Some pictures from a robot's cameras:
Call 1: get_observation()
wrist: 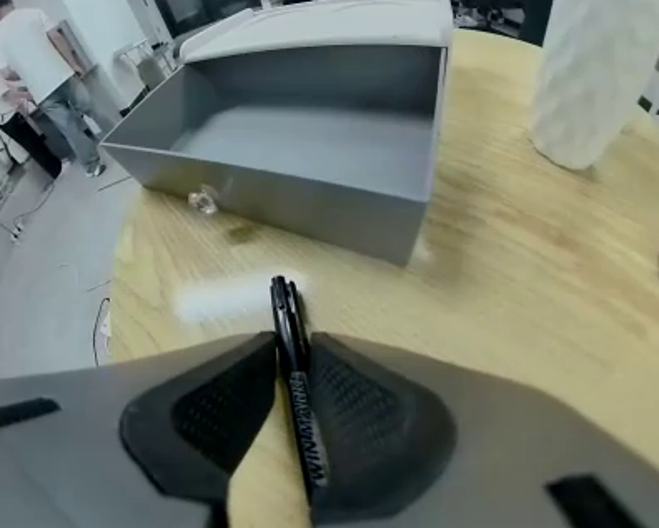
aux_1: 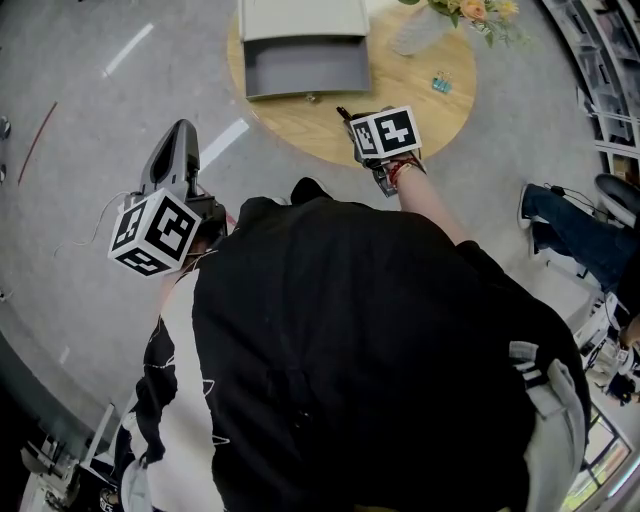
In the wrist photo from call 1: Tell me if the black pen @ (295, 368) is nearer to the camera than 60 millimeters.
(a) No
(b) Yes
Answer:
a
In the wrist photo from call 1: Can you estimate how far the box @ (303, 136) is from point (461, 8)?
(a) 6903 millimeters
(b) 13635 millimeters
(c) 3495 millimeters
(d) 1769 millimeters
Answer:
c
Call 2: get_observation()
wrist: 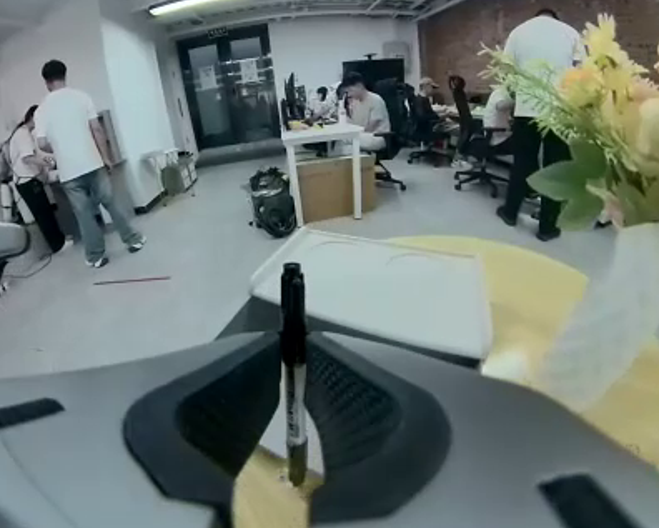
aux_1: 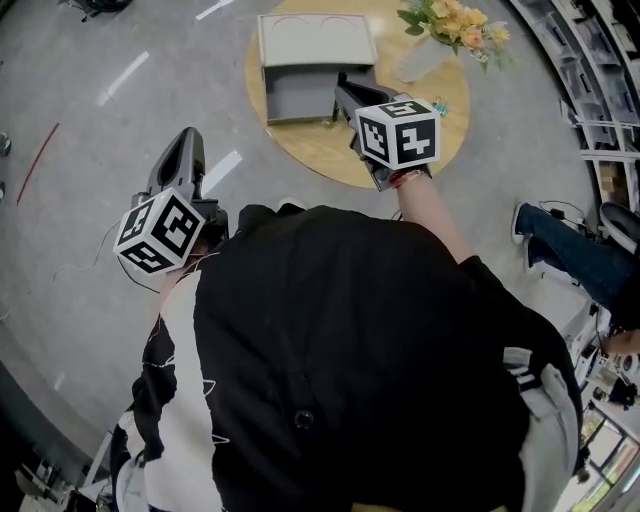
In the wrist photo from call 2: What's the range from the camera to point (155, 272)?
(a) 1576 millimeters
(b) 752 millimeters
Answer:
a
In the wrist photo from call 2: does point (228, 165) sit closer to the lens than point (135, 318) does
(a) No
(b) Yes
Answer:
a
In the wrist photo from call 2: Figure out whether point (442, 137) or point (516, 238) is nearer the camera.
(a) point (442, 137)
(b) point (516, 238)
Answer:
b
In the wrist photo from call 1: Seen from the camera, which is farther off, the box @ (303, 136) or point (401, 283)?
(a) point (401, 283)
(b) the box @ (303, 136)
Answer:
b
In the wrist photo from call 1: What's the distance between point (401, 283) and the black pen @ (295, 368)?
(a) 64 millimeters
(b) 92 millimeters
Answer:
a
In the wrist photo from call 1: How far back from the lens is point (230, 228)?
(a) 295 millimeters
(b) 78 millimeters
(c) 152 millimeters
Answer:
c
